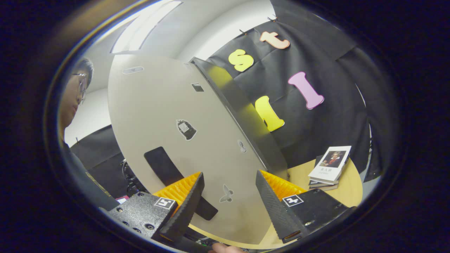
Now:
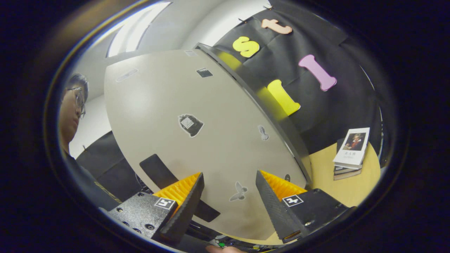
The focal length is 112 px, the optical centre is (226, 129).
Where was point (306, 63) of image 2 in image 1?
[295, 80]
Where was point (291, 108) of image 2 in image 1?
[275, 124]
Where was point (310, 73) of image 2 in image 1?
[298, 91]
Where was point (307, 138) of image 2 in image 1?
[287, 153]
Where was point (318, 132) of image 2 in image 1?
[299, 148]
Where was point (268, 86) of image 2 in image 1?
[254, 103]
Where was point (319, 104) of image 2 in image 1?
[303, 122]
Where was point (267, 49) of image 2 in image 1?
[260, 64]
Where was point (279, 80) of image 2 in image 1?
[267, 97]
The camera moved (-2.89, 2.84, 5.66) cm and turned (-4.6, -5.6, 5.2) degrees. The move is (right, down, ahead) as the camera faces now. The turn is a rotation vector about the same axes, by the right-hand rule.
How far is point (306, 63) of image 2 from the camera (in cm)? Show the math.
Match in image 1: (295, 80)
Lens distortion: too large to triangulate
Depth by eye: about 53.6 cm
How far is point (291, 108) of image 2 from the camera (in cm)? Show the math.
Match in image 1: (275, 124)
Lens distortion: too large to triangulate
Depth by eye: about 70.7 cm
